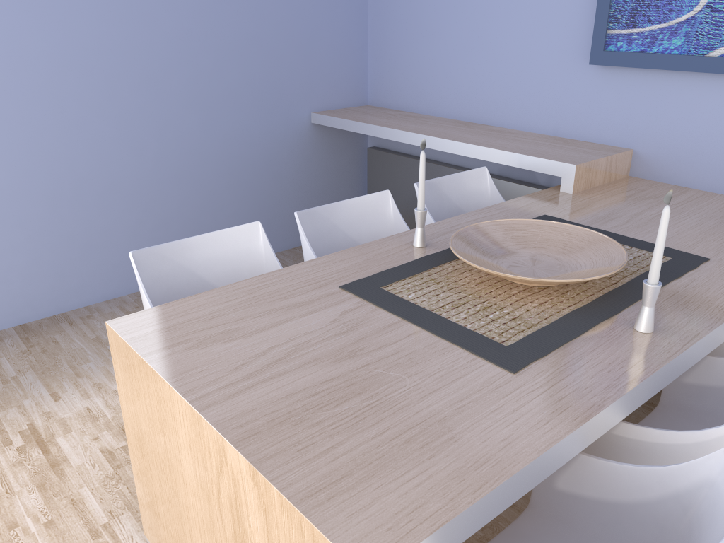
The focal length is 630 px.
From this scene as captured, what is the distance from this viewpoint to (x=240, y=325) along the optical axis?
154 centimetres

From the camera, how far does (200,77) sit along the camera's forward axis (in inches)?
130

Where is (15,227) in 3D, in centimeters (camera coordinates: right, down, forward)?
(-163, -21, 294)

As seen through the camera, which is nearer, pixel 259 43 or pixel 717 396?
pixel 717 396

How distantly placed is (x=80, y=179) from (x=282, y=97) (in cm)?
123

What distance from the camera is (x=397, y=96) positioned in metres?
3.87

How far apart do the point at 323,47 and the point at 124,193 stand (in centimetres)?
146

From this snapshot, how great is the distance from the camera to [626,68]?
2.75m

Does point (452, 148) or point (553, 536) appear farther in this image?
point (452, 148)

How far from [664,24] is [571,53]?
47cm

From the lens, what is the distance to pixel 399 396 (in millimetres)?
1256

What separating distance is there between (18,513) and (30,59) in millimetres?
1927

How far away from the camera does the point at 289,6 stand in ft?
11.6

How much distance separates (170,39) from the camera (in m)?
3.15

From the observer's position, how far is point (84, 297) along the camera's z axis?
325cm

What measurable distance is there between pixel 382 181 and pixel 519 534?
2.97m

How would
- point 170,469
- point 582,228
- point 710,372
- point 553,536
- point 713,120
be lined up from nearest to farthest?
point 553,536
point 170,469
point 710,372
point 582,228
point 713,120

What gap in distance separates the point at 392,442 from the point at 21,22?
102 inches

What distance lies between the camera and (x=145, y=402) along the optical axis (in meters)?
1.47

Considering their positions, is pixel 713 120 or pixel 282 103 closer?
pixel 713 120

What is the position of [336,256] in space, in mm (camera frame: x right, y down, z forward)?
(-78, -48, 1961)

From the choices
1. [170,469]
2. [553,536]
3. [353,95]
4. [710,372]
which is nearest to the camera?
[553,536]

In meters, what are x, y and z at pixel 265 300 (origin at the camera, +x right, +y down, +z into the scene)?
(-0.26, 0.08, 1.67)
